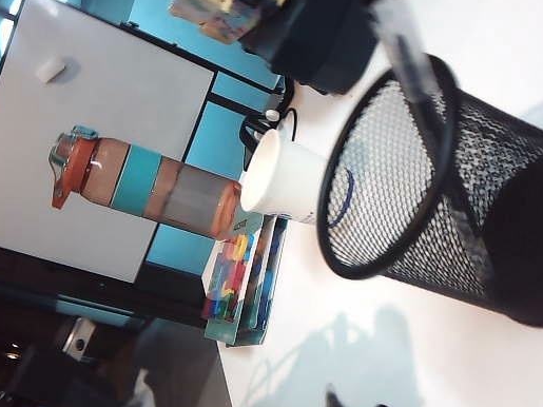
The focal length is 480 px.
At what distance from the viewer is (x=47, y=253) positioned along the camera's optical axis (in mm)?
2375

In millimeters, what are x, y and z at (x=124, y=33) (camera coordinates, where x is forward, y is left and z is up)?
(2335, 700, 814)

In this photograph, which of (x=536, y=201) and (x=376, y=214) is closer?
(x=536, y=201)

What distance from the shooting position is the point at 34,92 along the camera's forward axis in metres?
2.248

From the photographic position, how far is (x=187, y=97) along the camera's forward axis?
8.108ft

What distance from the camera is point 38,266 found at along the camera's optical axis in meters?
2.562

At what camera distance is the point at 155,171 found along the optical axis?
2.308ft

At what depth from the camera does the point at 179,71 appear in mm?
2443

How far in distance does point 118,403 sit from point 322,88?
1.244ft

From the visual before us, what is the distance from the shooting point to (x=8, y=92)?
2.217 metres

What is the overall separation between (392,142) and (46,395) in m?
0.196

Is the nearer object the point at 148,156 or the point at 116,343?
the point at 148,156

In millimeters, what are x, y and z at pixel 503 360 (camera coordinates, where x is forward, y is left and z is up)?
(221, -108, -73)

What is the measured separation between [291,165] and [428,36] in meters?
0.151

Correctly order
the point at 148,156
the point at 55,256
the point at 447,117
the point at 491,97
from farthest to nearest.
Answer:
1. the point at 55,256
2. the point at 148,156
3. the point at 491,97
4. the point at 447,117

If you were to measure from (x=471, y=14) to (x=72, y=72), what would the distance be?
227.5cm

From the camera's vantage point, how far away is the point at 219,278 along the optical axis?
58.5cm

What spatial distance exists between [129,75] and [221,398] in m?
1.845

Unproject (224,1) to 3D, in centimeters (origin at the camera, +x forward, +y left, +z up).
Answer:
(47.1, 4.6, 19.6)

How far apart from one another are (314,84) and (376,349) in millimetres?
289

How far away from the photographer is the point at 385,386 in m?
0.294

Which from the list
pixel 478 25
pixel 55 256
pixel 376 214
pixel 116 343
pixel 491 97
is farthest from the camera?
pixel 116 343

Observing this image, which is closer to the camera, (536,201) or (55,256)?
(536,201)
